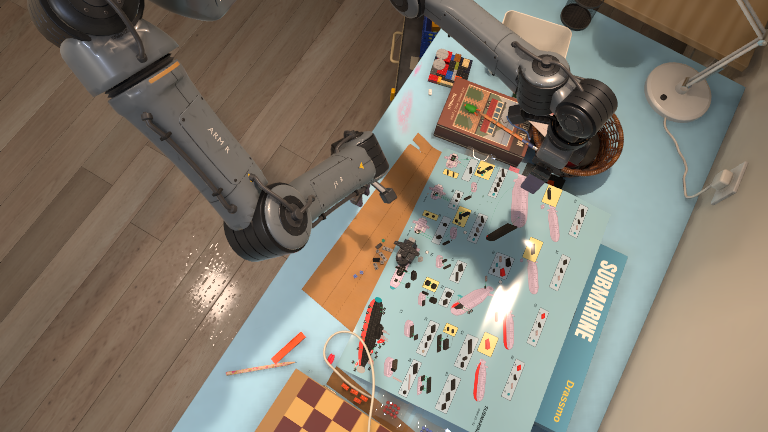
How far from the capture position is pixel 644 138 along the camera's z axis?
146.0 cm

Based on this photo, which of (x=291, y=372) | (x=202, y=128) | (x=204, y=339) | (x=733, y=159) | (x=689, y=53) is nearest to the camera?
(x=202, y=128)

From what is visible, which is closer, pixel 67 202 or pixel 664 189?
pixel 664 189

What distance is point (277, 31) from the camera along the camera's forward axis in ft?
7.729

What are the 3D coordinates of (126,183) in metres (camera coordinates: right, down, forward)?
(-0.937, -0.118, 2.117)

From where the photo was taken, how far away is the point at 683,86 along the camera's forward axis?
145.3cm

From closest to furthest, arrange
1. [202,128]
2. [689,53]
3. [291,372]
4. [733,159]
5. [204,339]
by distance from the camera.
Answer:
[202,128] < [291,372] < [733,159] < [204,339] < [689,53]

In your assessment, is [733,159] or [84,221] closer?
[733,159]

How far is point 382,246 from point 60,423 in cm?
129.6

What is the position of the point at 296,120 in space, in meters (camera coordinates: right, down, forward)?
(-0.336, -0.367, 2.236)

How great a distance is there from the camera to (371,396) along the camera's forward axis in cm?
122.3

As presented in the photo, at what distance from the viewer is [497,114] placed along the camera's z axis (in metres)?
1.382

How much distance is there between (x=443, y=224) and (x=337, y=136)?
3.266 feet

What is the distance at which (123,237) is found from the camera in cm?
205.4

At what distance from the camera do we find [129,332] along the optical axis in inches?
76.92

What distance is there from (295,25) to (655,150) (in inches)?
59.63

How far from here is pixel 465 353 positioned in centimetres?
121.6

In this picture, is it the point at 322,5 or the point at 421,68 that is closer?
the point at 421,68

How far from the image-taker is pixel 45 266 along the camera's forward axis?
2.006 metres

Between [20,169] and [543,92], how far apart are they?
1.992 meters

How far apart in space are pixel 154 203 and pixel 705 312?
1766mm

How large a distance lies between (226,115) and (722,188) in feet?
5.500

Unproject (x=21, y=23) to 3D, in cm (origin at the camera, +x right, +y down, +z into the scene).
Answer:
(-143.1, -76.0, 229.8)
